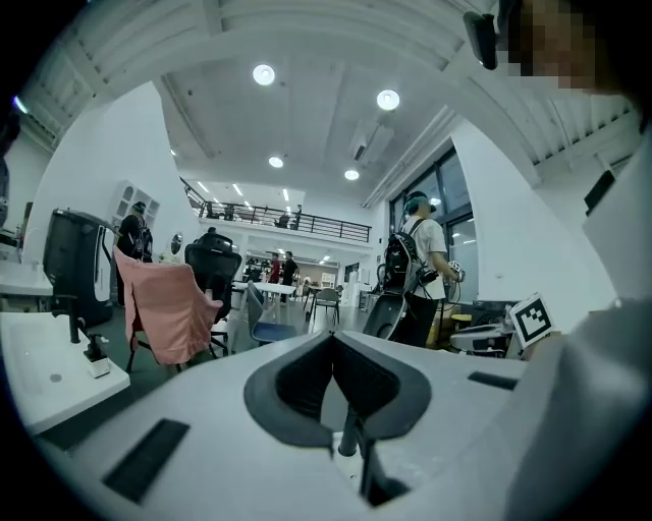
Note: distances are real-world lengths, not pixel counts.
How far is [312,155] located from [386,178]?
115.81 inches

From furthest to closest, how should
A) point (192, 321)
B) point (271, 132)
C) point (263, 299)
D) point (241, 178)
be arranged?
1. point (241, 178)
2. point (271, 132)
3. point (263, 299)
4. point (192, 321)

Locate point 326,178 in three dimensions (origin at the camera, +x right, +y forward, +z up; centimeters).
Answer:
(-9.1, 628.2, 344.0)

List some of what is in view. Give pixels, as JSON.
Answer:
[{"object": "faucet", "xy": [350, 432]}]

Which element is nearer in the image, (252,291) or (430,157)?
(252,291)

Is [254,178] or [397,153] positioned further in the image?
[254,178]

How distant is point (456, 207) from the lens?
2.82 metres

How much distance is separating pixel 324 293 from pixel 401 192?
4.60m

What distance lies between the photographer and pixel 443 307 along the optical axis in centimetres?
199.5

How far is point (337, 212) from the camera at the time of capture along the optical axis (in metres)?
6.59

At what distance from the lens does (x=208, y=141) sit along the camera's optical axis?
14.013 feet

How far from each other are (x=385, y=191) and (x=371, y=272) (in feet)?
10.52

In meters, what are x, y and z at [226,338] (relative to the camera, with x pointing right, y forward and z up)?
(-1.236, 1.540, -0.989)

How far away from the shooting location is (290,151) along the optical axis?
5.12 meters

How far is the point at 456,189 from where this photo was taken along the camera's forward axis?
2.82 metres

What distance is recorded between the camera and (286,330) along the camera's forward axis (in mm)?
1256

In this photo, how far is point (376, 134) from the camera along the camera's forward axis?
3.62 meters

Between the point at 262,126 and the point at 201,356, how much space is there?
20.513 ft
